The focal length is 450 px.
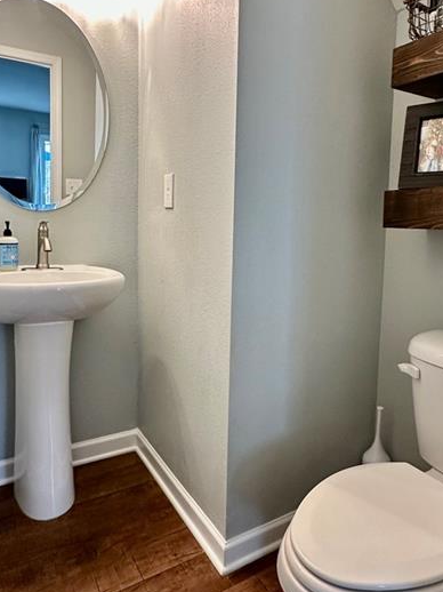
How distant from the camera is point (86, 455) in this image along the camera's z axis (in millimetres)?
2065

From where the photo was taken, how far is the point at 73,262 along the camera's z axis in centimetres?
189

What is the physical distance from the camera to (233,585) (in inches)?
56.1

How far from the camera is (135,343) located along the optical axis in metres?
2.09

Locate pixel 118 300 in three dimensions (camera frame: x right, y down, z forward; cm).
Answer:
(-45, 1, 201)

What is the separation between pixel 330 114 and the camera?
1.38 metres

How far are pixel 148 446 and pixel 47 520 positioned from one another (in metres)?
0.47

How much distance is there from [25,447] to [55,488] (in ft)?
0.60

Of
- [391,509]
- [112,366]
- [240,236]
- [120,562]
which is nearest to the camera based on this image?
[391,509]

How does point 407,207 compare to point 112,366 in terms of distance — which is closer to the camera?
point 407,207

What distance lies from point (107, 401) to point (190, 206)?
1.03 metres

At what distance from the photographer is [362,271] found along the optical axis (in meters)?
1.57

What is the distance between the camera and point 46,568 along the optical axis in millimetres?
1504

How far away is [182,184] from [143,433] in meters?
1.17

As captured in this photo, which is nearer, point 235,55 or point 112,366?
point 235,55

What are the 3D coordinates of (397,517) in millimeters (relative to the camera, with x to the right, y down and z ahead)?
(396, 490, 1031)

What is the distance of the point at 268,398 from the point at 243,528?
16.6 inches

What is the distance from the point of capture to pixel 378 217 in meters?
1.57

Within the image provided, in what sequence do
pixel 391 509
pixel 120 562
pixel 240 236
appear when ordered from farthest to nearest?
pixel 120 562 → pixel 240 236 → pixel 391 509

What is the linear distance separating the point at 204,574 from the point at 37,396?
812 millimetres

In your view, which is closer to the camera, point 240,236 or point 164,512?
point 240,236

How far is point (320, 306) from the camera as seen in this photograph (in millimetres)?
1490

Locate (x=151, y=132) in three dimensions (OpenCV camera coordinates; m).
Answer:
(-0.28, -0.66, 1.79)
